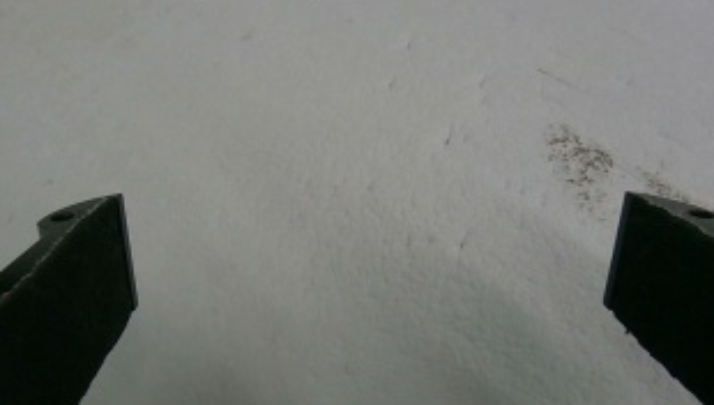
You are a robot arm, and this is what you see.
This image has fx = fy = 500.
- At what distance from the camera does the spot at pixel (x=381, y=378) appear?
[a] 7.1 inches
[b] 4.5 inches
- [b]
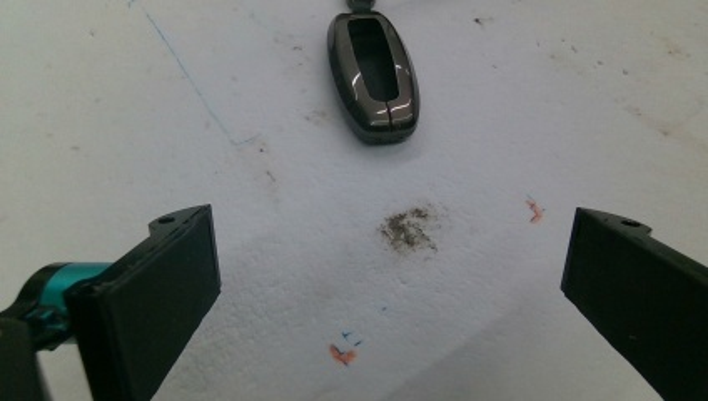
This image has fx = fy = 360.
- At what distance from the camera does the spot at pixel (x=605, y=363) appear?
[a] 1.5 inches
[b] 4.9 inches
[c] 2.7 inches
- [b]
